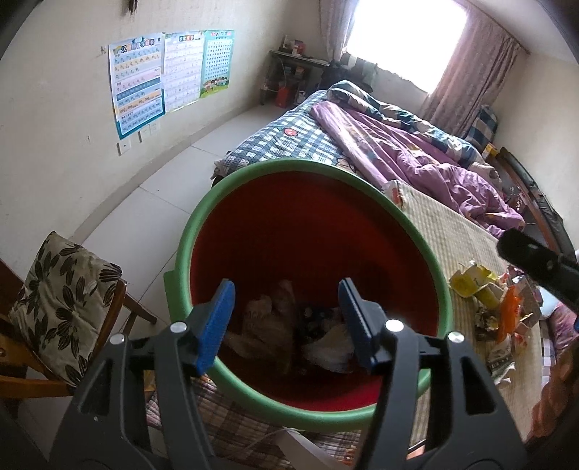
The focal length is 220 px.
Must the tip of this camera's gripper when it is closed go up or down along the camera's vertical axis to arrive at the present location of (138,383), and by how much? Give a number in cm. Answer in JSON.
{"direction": "down", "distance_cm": 2.1}

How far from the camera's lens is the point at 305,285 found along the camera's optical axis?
1.055ft

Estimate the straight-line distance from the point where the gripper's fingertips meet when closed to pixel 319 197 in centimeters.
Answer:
14.3

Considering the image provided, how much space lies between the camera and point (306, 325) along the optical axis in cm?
30.0

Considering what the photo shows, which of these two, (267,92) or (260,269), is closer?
(260,269)

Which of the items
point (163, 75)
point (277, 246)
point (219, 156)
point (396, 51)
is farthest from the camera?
point (396, 51)

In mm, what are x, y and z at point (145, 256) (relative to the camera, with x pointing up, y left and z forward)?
(-149, 743, 981)

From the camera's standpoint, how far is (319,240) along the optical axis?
0.285 m

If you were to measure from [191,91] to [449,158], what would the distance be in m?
2.004

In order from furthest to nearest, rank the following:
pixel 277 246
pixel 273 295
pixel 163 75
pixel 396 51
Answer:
pixel 396 51 > pixel 163 75 > pixel 273 295 > pixel 277 246

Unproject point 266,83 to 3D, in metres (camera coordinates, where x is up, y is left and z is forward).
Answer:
(1.765, 0.273, 2.315)

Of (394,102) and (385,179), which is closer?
(385,179)

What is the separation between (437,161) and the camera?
129.1 centimetres

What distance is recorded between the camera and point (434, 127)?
1.375 m

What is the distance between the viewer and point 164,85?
1041mm

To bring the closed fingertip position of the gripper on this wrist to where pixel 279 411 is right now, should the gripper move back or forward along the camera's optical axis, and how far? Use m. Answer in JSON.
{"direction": "back", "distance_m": 0.048}

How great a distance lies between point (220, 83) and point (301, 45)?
1.374 meters

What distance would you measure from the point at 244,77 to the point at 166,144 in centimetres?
112.6

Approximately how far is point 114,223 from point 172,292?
1.335 m

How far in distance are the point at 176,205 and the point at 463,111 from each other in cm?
319.0

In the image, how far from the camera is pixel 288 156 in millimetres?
927

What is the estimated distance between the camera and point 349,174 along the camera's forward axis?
0.779 feet

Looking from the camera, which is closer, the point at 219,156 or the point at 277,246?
the point at 277,246

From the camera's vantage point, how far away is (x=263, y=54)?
6.201ft

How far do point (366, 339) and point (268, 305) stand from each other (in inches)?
10.34

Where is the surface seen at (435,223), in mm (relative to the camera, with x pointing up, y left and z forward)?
(7, -259, 333)

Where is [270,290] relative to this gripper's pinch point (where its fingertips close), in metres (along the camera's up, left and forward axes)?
(-0.060, 0.027, 0.197)
